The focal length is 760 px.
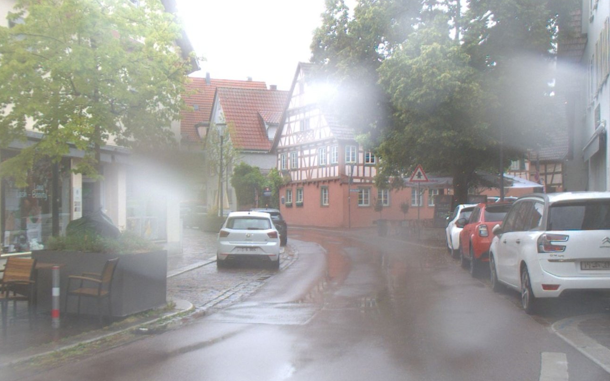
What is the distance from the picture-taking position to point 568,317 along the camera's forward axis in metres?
10.0

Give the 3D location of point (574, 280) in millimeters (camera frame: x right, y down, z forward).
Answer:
(3502, 1121, 10098)

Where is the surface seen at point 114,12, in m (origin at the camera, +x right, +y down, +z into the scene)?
(-2.90, -2.59, 11.45)

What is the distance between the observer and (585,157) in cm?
3091

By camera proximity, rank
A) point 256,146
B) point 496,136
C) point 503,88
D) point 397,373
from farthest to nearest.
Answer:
point 256,146 > point 496,136 > point 503,88 > point 397,373

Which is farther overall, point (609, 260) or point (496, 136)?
point (496, 136)

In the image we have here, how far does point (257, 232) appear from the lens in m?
20.0

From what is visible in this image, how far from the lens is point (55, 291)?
9678mm

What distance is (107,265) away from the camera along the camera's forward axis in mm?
10012

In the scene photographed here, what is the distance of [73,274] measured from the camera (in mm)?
9817

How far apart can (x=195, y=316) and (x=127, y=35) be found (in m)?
4.13

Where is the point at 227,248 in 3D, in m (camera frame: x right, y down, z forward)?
(-2.05, 1.47, 19.87)

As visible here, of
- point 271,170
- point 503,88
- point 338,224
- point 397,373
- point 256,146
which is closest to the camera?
point 397,373

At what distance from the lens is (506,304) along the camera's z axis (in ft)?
38.5

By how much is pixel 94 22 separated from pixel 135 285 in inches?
141

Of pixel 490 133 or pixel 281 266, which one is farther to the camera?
pixel 490 133

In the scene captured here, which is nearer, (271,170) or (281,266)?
(281,266)

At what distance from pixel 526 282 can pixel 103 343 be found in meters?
6.09

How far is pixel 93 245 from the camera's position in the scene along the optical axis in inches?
423

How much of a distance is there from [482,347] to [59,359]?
14.8 ft

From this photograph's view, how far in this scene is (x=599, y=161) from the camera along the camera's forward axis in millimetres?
24015

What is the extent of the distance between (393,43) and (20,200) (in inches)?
645

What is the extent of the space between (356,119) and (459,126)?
636 centimetres
